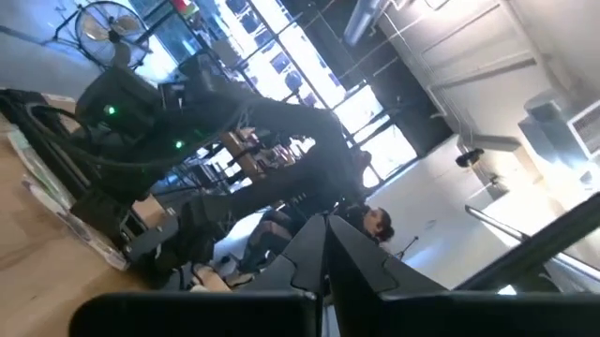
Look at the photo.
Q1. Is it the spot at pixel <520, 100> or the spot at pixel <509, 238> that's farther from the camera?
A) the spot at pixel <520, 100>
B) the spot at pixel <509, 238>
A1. B) the spot at pixel <509, 238>

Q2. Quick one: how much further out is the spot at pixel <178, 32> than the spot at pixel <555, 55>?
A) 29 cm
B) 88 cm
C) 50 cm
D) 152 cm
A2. D) 152 cm

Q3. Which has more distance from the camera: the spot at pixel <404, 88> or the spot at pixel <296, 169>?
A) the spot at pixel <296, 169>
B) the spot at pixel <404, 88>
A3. B) the spot at pixel <404, 88>

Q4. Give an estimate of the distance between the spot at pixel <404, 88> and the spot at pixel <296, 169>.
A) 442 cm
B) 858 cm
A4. A) 442 cm

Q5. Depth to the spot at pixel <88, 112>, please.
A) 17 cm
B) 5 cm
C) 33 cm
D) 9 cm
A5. C) 33 cm

